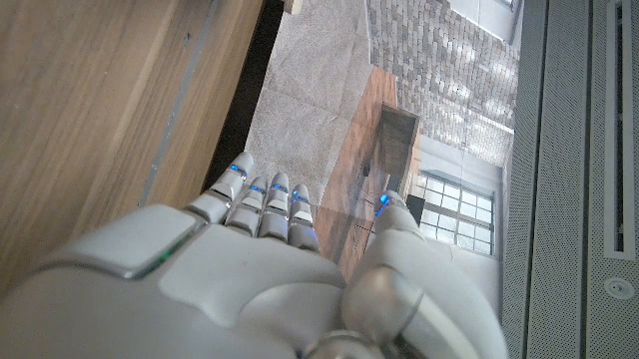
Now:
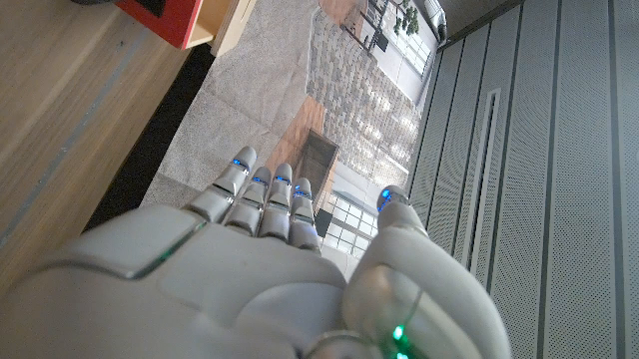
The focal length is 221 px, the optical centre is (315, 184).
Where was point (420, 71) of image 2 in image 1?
[509, 0]
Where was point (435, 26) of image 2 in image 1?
out of view
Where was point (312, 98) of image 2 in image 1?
[378, 68]
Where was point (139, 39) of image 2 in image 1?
[203, 32]
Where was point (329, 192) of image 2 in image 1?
[417, 174]
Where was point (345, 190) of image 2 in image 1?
[436, 168]
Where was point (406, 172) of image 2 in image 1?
[511, 131]
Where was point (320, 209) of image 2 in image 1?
[409, 195]
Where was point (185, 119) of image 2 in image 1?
[253, 122]
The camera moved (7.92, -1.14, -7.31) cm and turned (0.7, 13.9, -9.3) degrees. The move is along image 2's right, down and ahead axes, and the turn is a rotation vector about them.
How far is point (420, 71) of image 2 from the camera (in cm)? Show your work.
Same point in image 1: (509, 0)
Lens distortion: small, but non-square pixels can throw off triangulation
Depth ≈ 101.5 cm
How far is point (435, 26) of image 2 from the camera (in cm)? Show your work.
Same point in image 1: out of view, so can't triangulate
Depth ≈ 106.4 cm
